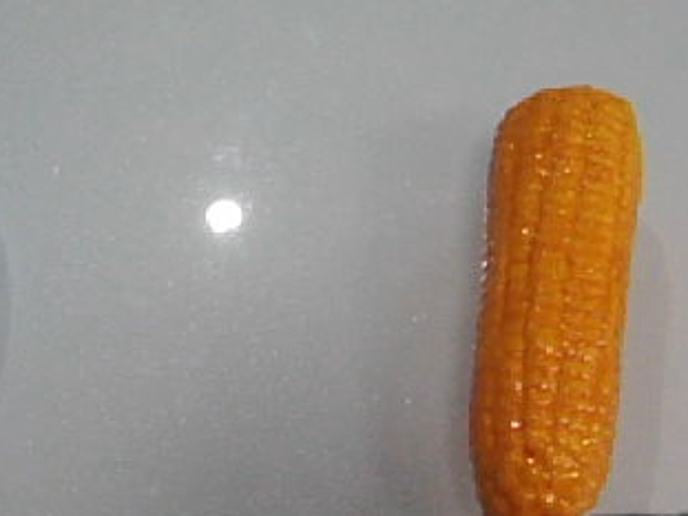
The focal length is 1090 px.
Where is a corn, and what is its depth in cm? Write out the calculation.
Position in the image: (565, 176)
Endpoints: (480, 315), (623, 330)
Size in the image = sqrt((623 - 480)**2 + (330 - 315)**2) = 144 px
Actual size ~ 3.8 cm
Distance = focal length * actual size / size in the image = 1090 * 3.8 / 144 = 28.8 cm
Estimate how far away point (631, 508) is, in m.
0.303
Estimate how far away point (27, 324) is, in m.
0.334
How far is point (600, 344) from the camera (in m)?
0.283
